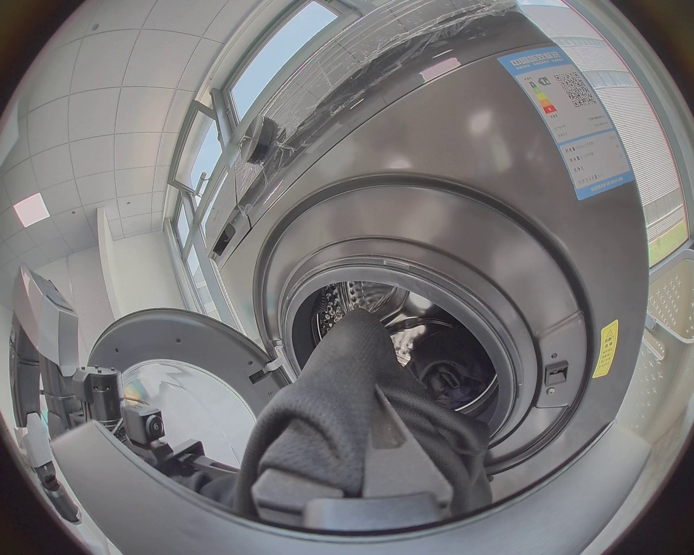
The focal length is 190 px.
Operator: What is the distance between the camera and point [482, 206]? Use a full sentence.
Robot: The estimated depth of point [482, 206] from the camera is 4.1 in.
Operator: How far does the camera sit from point [221, 400]? Use a full sentence.
Robot: The range from the camera to point [221, 400] is 9.6 in.
Operator: Less than 8.6 in between the lens and point [453, 120]? Answer yes or no.
Robot: yes
Operator: How much greater is the camera distance to point [180, 328] than to point [408, 274]? Use a full sentence.
Robot: The depth offset of point [180, 328] relative to point [408, 274] is 3.5 in.
Operator: Range to point [192, 355]? Use a full sentence.
Robot: From the lens, point [192, 355] is about 9.3 in away.
